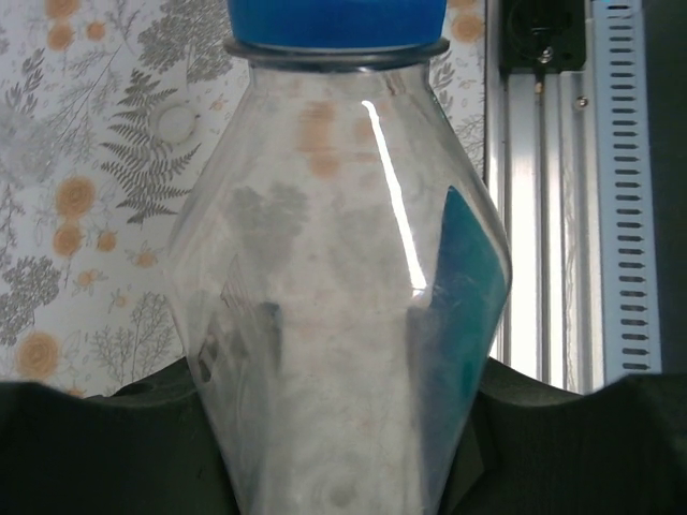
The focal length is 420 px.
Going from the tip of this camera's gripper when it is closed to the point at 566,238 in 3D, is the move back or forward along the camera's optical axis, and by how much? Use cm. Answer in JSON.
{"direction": "forward", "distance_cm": 18.9}

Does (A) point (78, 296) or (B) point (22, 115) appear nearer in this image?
(A) point (78, 296)

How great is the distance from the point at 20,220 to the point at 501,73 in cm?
46.5

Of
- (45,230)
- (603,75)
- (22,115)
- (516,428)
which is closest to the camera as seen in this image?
(516,428)

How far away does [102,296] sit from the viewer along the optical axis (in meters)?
0.372

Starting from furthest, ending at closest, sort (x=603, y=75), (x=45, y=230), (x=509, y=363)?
(x=45, y=230) > (x=603, y=75) > (x=509, y=363)

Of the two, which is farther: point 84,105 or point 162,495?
point 84,105

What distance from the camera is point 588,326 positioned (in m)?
0.325

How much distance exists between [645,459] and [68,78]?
0.522m

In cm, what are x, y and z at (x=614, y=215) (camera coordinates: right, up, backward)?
(22.3, 3.5, -33.7)

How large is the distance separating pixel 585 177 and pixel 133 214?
39.5 centimetres

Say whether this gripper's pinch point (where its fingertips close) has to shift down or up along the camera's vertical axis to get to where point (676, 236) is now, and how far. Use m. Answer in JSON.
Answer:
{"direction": "up", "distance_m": 0.036}

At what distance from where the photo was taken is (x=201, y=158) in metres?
0.385

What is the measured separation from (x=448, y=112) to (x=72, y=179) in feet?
1.162

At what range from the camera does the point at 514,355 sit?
32.7 cm

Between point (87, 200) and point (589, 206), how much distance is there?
44.3cm

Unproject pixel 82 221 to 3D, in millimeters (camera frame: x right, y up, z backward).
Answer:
(-239, 34, -387)

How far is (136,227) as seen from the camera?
0.380 meters

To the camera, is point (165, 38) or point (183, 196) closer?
point (183, 196)

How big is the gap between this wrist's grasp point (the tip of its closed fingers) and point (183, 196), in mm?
282

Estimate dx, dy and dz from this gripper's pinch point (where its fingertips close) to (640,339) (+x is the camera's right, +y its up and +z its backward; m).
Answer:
(0.230, -0.044, -0.170)

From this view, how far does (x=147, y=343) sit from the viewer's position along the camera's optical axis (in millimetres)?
360

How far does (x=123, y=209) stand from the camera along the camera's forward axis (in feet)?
1.262

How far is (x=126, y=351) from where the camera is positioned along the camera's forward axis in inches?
14.21

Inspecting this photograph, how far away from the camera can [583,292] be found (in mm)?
330

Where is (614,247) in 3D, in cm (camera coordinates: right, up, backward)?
(22.0, 0.9, -33.3)

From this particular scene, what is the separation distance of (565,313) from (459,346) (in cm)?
31.1
